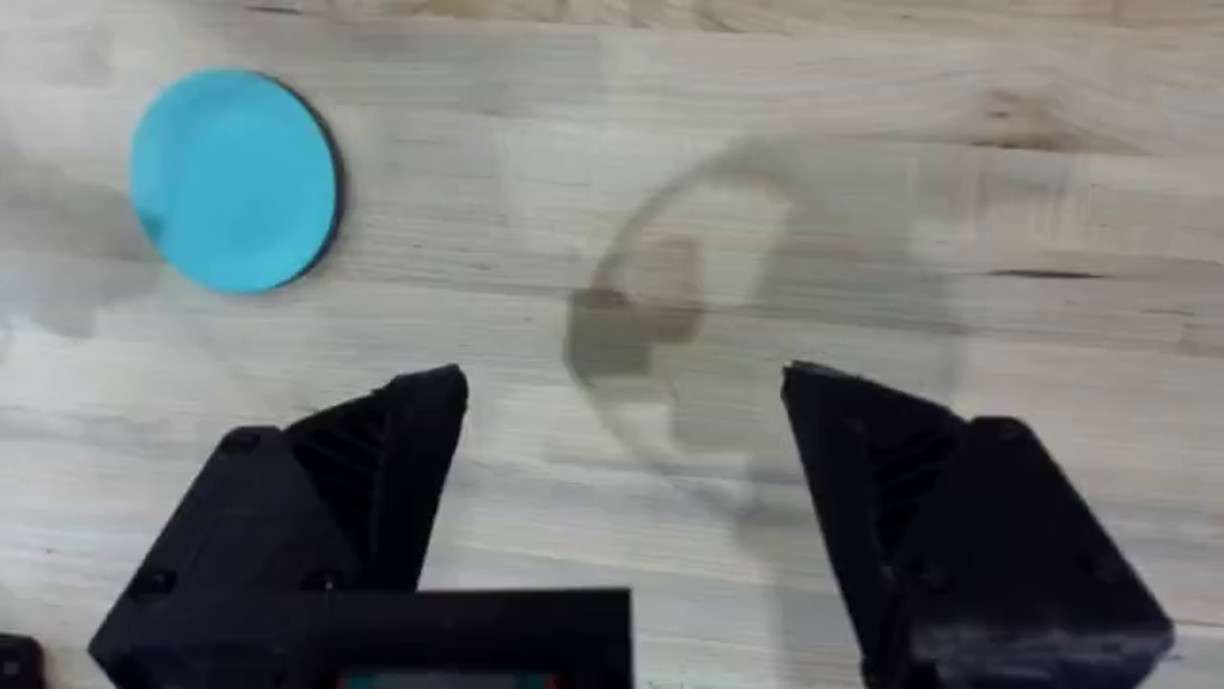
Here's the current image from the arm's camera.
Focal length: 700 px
> From where this photo was taken, how far away is the flat plate at pixel 234,180?
A. 21.9 in
B. 14.6 in
C. 32.9 in
D. 9.7 in
B
> Give your best guess for how wide the flat plate at pixel 234,180 is.
A. 2.9 in
B. 12.6 in
C. 4.7 in
D. 7.7 in
C
